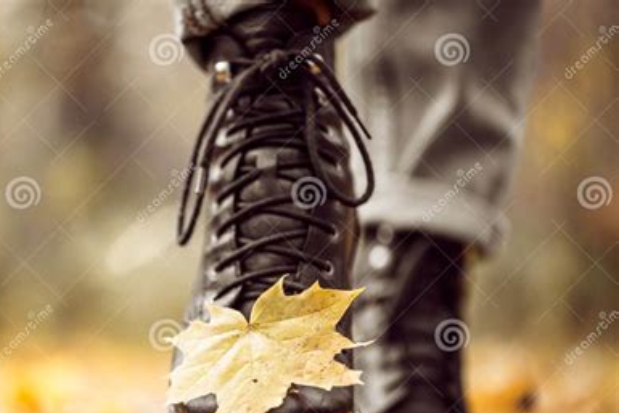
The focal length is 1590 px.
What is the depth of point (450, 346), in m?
0.884
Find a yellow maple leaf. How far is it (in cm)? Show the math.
Pixel: (264, 352)
Opposite edges: (169, 388), (360, 291)
Apparent span = √((360 - 169)² + (388 - 291)²) = 214 px
Physical span ≈ 11.2 cm
Distance from the camera = focal length · physical span / apparent span = 1590 · 11.2 / 214 = 83.2 cm
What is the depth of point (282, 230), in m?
0.823
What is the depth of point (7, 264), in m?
0.896
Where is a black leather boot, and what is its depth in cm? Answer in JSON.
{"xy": [274, 214], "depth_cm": 82.4}
